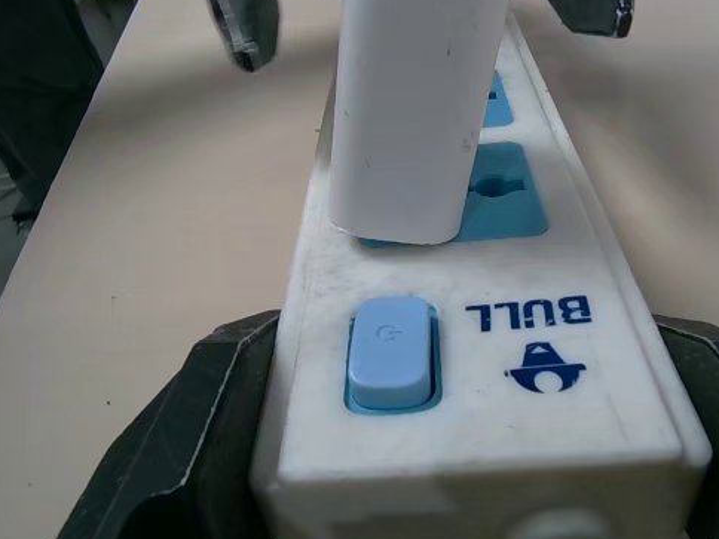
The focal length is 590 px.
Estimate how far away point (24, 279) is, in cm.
17.4
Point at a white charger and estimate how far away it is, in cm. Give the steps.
Pixel: (413, 83)
Edges: (338, 73), (491, 83)
Size in the image = √((491 − 338)² + (83 − 73)²) = 153 px
Actual size ≈ 2.2 cm
Distance = focal length × actual size / size in the image = 590 × 2.2 / 153 = 8.5 cm
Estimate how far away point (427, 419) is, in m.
0.071
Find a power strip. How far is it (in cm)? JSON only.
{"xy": [480, 410], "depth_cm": 7.1}
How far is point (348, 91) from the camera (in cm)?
8.2
